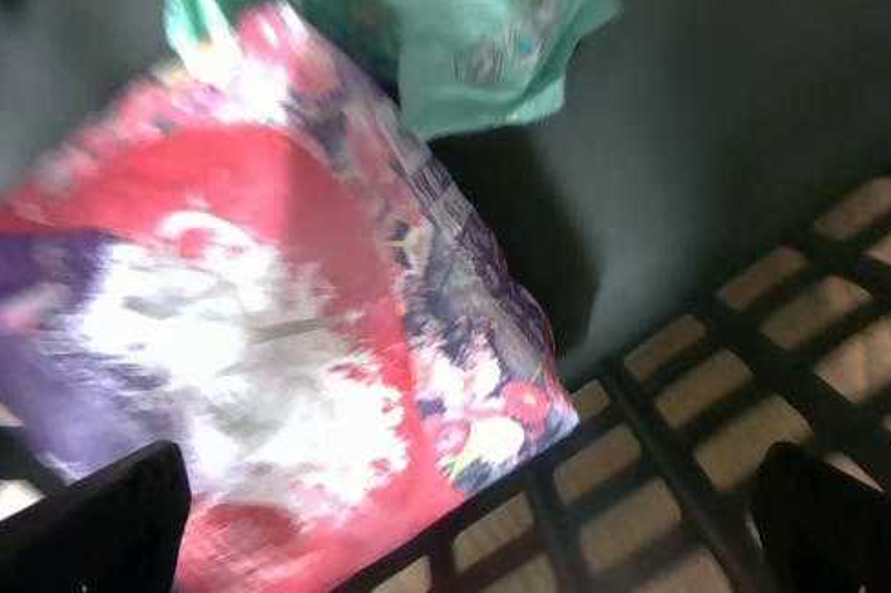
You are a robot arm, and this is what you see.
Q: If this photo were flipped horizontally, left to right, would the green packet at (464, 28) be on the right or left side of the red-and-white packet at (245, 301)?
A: Left.
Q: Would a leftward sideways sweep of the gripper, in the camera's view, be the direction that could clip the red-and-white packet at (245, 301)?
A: Yes.
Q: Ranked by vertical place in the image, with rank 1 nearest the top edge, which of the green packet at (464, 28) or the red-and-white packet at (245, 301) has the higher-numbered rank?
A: The red-and-white packet.
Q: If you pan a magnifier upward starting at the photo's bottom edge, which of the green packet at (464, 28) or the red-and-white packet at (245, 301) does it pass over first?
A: The red-and-white packet.
